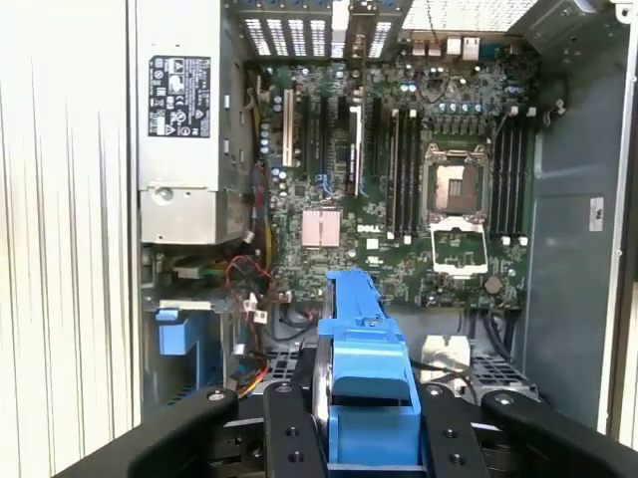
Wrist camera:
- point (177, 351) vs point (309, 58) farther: point (309, 58)
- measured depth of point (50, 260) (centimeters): 49
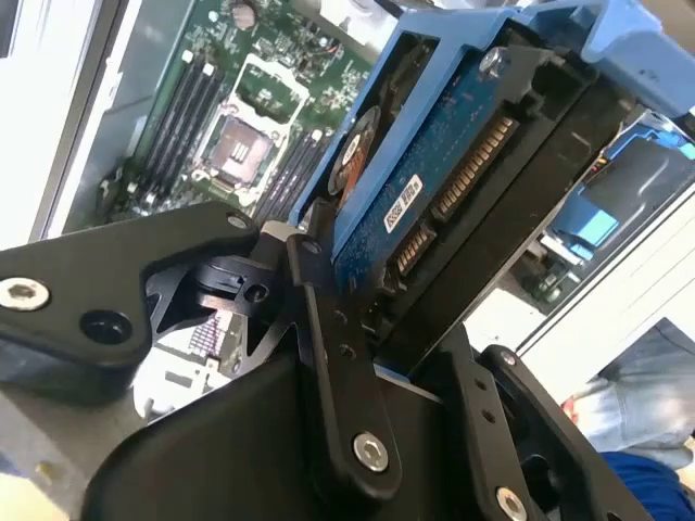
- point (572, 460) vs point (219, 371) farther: point (219, 371)
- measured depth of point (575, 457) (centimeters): 9
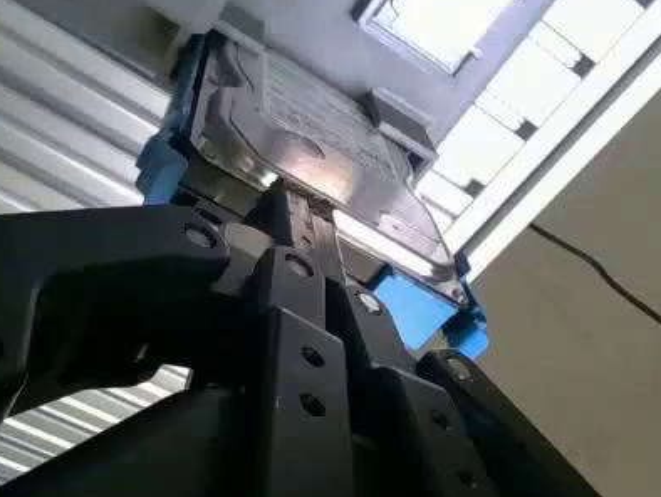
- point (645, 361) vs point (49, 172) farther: point (645, 361)
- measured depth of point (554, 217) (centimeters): 133
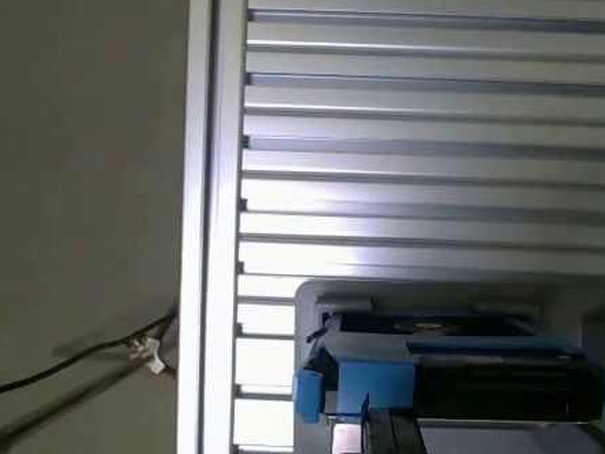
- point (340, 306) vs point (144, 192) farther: point (144, 192)
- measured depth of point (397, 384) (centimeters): 18
